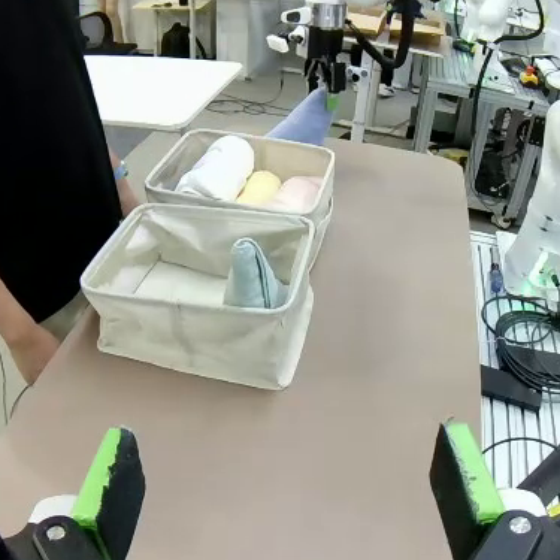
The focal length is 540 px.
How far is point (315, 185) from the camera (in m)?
0.93
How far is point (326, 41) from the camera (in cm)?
94.4
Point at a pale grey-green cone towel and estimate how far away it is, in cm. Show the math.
Location: (251, 272)
Edge pixels: (255, 306), (259, 245)
Size in pixels = sqrt((259 - 255)**2 + (306 - 245)**2) = 61 px
Real size ~ 7.4 cm
Distance = focal length * real size / size in pixels = 540 * 7.4 / 61 = 65.5 cm
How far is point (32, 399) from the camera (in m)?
0.66
